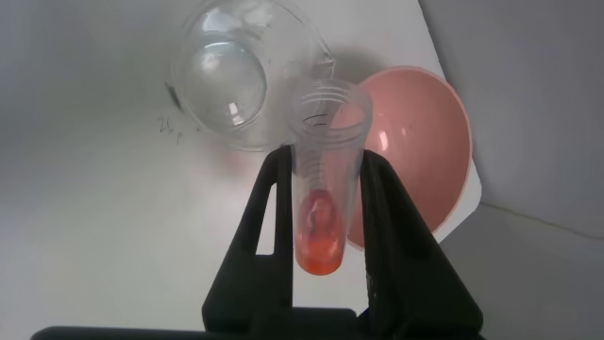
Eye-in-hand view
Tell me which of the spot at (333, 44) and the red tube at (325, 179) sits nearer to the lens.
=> red tube at (325, 179)
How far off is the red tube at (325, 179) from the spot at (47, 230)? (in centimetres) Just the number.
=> 22.2
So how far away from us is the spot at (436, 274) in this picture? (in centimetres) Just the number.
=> 7.4
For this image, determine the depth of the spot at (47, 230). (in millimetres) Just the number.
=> 221
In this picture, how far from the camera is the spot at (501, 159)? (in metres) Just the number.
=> 0.339
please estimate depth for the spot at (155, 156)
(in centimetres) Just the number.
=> 23.9
